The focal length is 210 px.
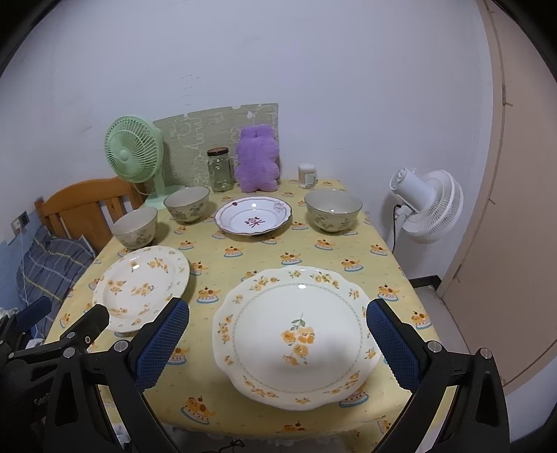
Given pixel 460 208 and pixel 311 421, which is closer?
pixel 311 421

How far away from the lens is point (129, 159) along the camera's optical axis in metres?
0.470

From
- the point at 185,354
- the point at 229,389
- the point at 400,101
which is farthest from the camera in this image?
the point at 400,101

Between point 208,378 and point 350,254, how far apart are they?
1.077 ft

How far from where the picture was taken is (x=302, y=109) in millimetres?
623

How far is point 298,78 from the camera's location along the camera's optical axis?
1.832 ft

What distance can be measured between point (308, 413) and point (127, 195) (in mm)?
968

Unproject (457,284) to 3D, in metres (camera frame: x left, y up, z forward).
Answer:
(-1.080, -0.271, 0.923)

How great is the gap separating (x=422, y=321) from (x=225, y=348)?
0.289m

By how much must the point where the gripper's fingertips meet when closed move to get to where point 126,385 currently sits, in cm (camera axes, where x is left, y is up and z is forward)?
(4.8, -0.9, -8.7)

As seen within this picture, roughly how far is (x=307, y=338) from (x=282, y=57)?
763 millimetres

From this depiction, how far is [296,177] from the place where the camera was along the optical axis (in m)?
0.761

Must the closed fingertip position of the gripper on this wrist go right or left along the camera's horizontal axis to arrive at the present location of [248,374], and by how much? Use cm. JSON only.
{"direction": "left", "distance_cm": 3.4}

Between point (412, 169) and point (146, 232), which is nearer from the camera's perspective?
point (146, 232)

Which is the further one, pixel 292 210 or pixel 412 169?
pixel 412 169

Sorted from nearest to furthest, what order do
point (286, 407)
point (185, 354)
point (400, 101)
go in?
point (286, 407) → point (185, 354) → point (400, 101)

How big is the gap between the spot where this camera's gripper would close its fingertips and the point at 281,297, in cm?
19.1

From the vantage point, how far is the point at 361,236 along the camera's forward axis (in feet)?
1.487

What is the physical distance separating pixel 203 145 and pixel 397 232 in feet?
2.544

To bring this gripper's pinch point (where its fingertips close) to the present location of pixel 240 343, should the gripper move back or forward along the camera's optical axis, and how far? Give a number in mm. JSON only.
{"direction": "forward", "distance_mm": 120}

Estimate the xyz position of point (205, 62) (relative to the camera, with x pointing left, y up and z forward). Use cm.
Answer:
(23.6, 58.5, 50.6)

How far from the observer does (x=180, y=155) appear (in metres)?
0.694

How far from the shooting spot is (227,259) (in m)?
0.409

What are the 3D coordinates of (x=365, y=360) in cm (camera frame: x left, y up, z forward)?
(-10.3, -14.1, 20.5)

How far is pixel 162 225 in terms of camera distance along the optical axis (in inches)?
20.93

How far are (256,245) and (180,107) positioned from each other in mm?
576

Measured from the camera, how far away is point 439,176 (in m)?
0.585
